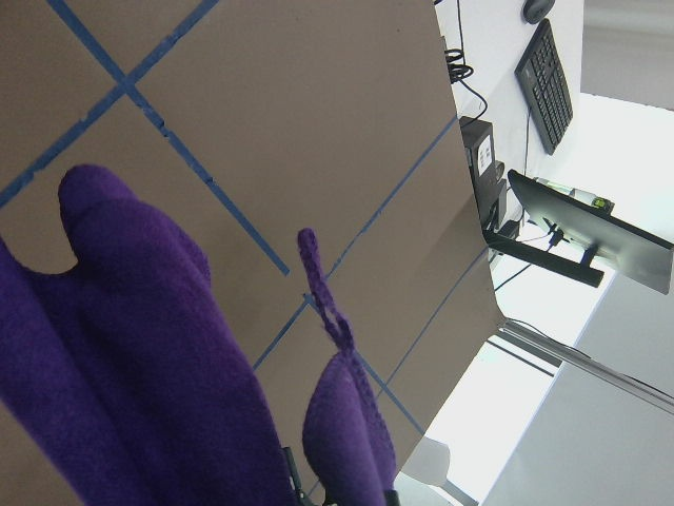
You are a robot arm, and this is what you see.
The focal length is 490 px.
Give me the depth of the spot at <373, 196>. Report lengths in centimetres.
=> 73.9 cm
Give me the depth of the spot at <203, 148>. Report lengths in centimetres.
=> 49.3 cm
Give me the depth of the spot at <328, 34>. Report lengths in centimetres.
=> 55.4 cm
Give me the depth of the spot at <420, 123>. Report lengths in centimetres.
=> 75.5 cm
